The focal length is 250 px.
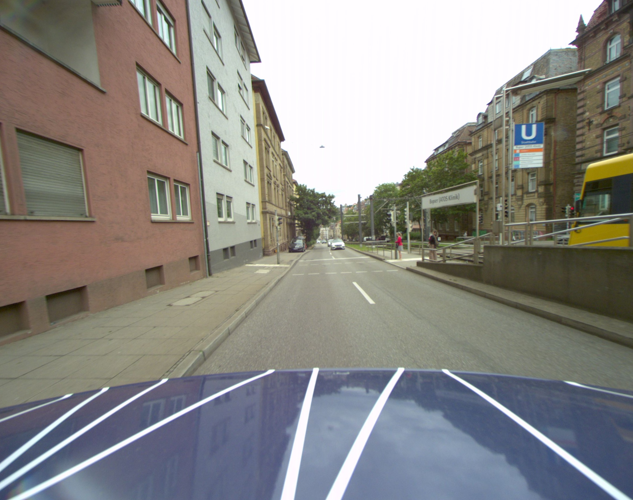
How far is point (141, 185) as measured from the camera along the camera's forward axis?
6430mm

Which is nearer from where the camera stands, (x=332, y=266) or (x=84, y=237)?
(x=84, y=237)

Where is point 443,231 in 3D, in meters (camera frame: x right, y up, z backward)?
(24.39, 3.65, -48.33)

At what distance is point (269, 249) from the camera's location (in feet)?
76.5

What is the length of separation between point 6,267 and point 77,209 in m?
1.55

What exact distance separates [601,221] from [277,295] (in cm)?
957

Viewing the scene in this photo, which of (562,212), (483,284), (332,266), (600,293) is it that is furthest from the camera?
(562,212)

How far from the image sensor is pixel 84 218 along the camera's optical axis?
15.9 ft

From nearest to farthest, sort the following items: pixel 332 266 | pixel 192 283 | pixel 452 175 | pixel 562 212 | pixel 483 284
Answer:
pixel 483 284, pixel 192 283, pixel 332 266, pixel 562 212, pixel 452 175

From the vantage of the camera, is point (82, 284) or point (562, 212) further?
point (562, 212)

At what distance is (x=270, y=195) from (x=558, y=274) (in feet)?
75.3

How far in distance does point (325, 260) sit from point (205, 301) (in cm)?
1282

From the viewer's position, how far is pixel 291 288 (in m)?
9.06

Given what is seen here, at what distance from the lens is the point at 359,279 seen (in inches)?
409

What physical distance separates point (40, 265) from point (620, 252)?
1225 cm

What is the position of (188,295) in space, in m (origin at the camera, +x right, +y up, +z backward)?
(-3.70, -1.31, -7.34)

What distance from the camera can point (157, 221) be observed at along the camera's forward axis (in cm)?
722

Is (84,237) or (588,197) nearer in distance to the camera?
(84,237)

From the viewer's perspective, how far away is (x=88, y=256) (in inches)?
192

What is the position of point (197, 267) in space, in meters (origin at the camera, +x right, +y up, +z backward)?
(-4.40, -0.65, -9.35)

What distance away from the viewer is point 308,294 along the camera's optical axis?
7.83 metres

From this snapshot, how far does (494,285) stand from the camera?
253 inches

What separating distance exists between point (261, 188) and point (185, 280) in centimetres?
1572
